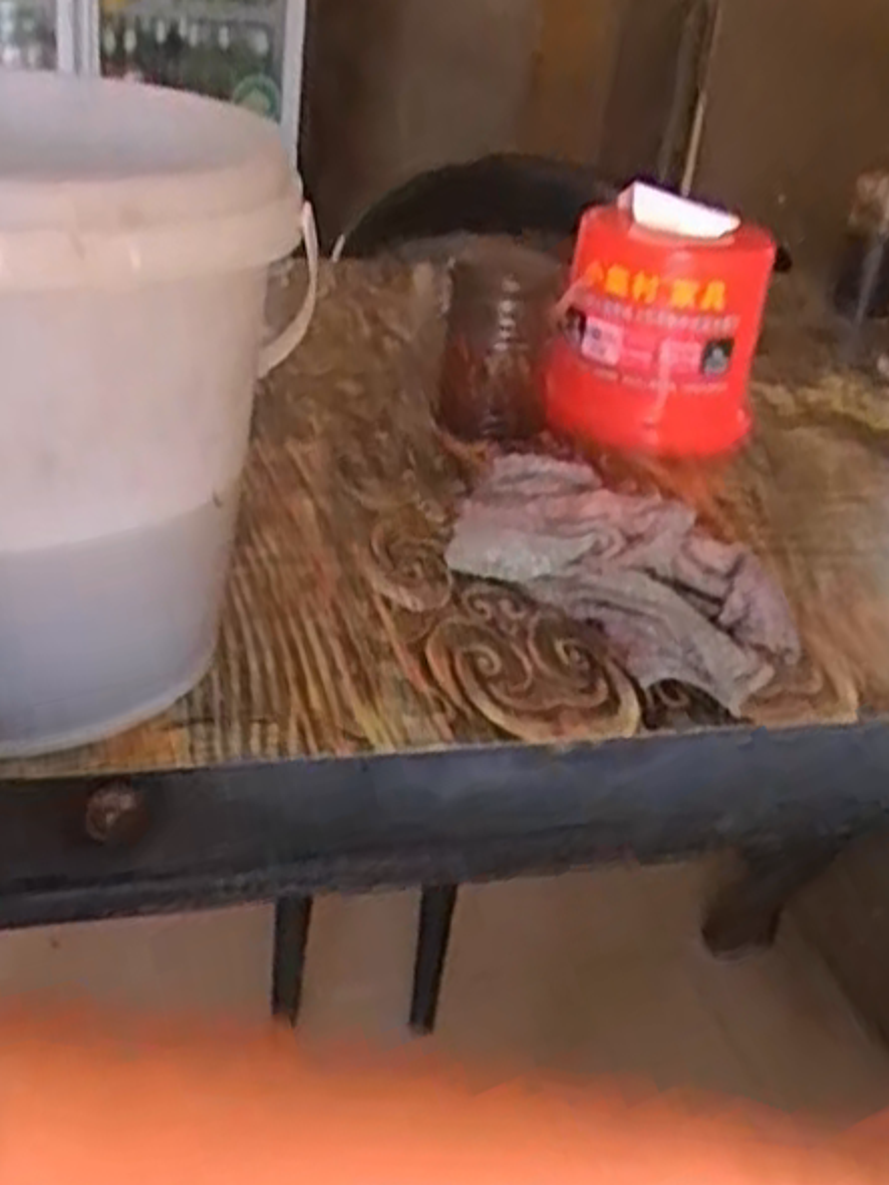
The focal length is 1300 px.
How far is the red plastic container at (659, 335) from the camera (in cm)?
79.5
